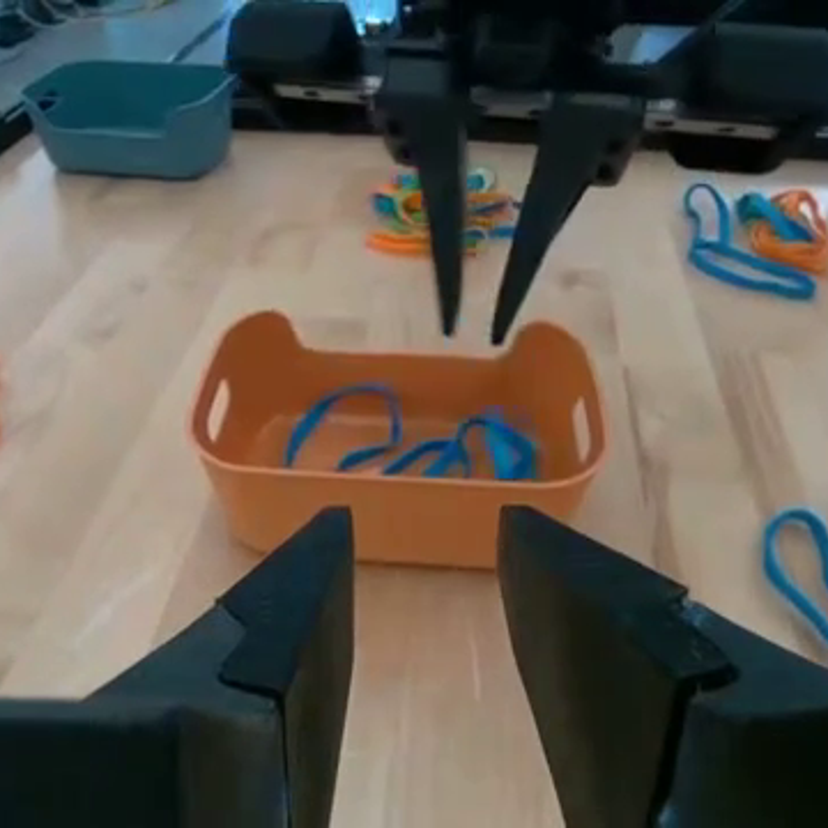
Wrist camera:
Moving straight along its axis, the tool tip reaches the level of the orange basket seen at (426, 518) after 14.2 cm.
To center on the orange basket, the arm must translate right.
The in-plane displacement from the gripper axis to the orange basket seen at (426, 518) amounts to 1.5 cm right and 6.8 cm down.
